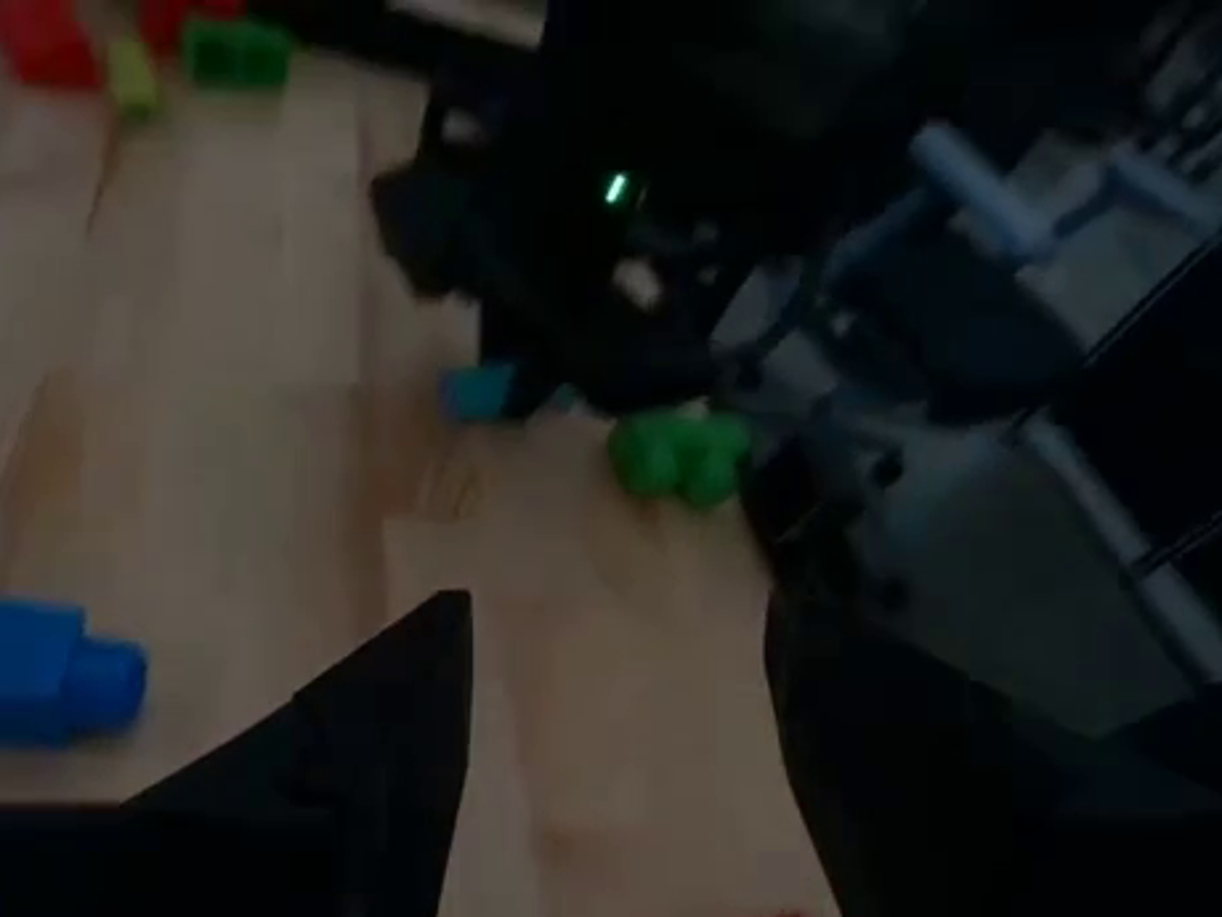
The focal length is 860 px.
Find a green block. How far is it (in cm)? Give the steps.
Position in the image: (235, 49)
Endpoints: (183, 51), (289, 57)
Size in pixels = √((289 − 183)² + (57 − 51)²) = 106 px
Physical size ≈ 6.4 cm
Distance = focal length × physical size / size in pixels = 860 × 6.4 / 106 = 51.9 cm
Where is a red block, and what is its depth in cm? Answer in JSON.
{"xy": [41, 38], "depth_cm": 47.2}
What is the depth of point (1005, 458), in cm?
245.0
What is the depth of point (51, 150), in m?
0.449
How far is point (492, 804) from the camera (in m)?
0.305
